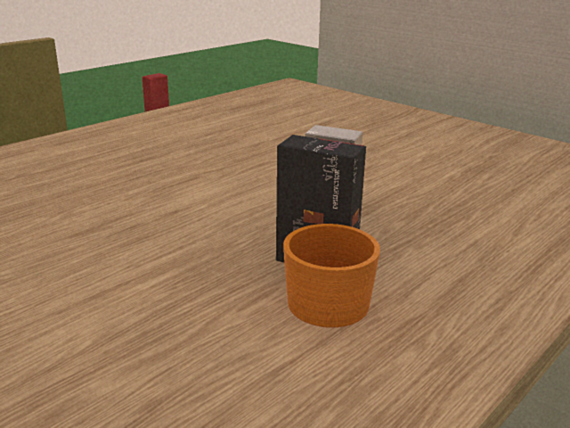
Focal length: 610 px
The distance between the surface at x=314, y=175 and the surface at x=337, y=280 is 0.093 m.
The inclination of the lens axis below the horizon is 26 deg.
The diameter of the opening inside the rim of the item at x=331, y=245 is 0.061 m.
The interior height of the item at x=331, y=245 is 0.041 m.
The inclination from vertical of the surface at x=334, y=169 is 0 deg.
